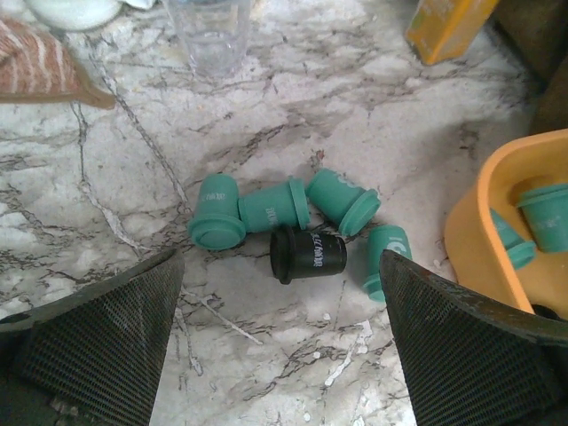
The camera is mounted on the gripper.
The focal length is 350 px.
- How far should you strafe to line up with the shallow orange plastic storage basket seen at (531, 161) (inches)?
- Estimate: 6.5 inches to the right.
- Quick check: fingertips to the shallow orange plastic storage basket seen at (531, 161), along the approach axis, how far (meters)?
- Looks like 0.086 meters.
